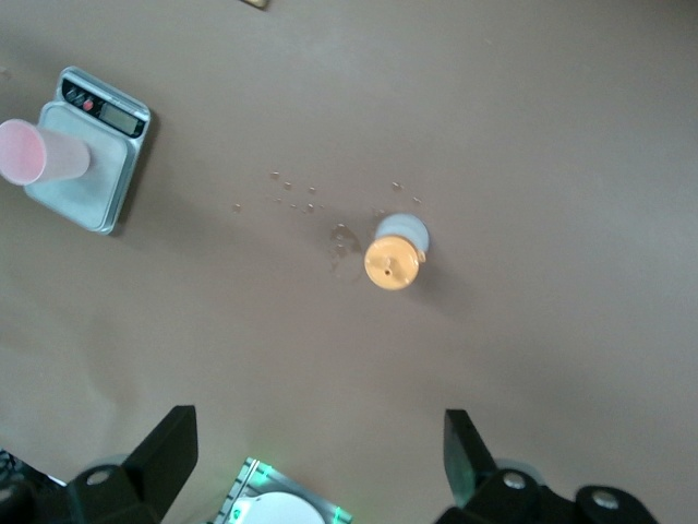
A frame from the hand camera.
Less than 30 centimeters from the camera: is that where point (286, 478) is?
nope

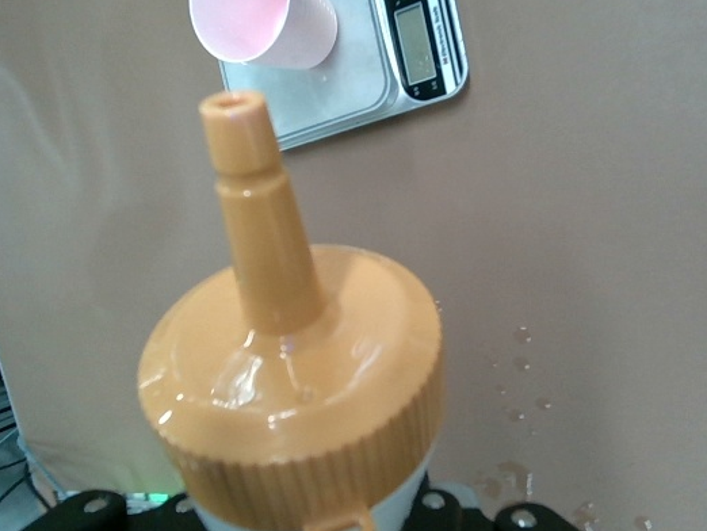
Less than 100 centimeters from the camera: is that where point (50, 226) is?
yep

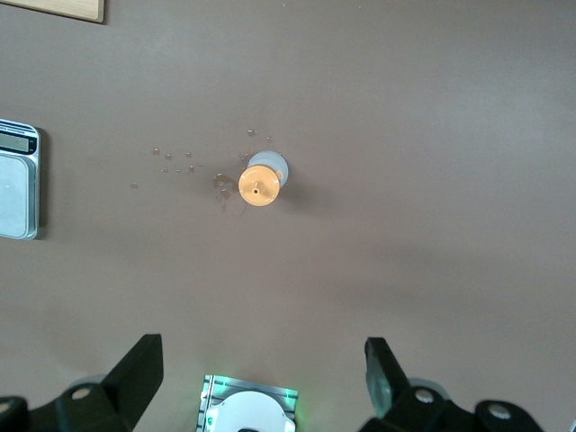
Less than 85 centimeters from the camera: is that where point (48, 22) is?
yep

